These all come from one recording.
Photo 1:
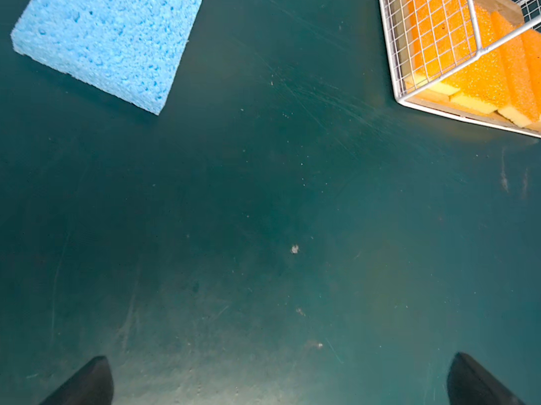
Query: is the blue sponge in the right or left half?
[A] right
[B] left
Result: [B] left
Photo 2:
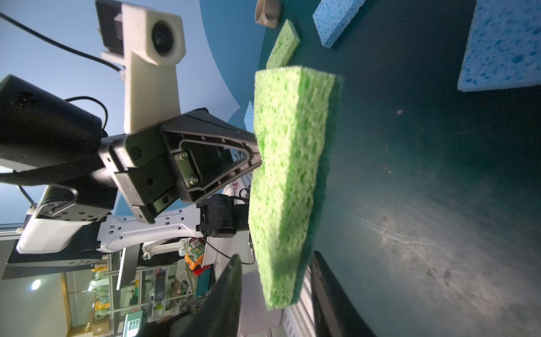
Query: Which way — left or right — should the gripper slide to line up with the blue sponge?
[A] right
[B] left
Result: [A] right
